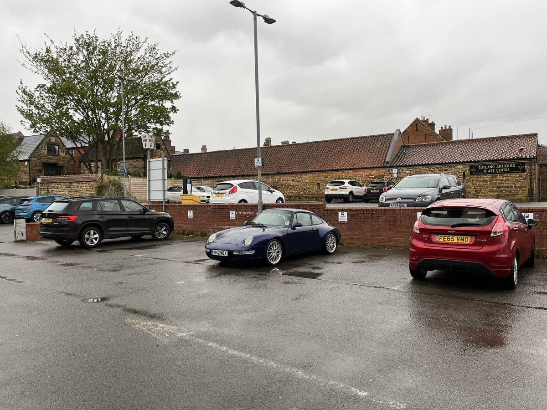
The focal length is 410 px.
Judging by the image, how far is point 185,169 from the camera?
46844 mm

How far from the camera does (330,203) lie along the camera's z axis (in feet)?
93.7

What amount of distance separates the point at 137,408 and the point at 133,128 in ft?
129

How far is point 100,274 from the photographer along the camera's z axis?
8750mm

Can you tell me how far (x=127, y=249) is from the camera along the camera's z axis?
1277cm

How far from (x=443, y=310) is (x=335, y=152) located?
33753 millimetres

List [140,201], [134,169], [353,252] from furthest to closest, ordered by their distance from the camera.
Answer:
1. [134,169]
2. [140,201]
3. [353,252]

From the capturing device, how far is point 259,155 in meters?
15.9

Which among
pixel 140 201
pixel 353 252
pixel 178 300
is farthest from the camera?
pixel 140 201

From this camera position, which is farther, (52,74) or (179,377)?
(52,74)

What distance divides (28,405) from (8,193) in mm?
41918

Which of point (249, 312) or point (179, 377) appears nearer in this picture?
point (179, 377)

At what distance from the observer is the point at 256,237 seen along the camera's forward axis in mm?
9195

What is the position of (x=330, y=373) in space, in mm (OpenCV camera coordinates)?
(515, 1515, 3709)

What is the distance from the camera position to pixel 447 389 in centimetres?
340

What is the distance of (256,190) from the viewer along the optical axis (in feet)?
71.4

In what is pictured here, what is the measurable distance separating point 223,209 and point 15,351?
468 inches

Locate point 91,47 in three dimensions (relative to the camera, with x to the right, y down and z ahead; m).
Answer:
(-16.32, -14.19, 37.03)

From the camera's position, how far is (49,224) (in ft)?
43.4

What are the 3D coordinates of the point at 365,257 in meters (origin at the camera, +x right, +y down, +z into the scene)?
(2.37, 1.36, 10.65)

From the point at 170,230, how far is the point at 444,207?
11.3 m

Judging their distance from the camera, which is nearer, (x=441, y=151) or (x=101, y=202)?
(x=101, y=202)

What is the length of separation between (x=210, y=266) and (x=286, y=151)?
33.2 m
